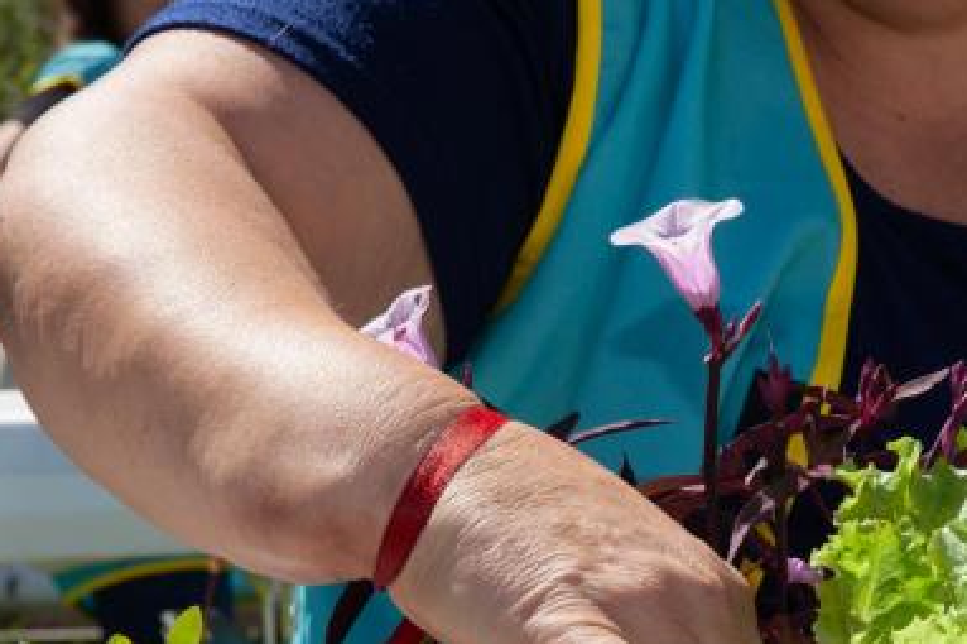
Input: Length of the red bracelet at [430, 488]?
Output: 0.07 m
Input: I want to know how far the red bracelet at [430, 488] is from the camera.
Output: 1.28 m
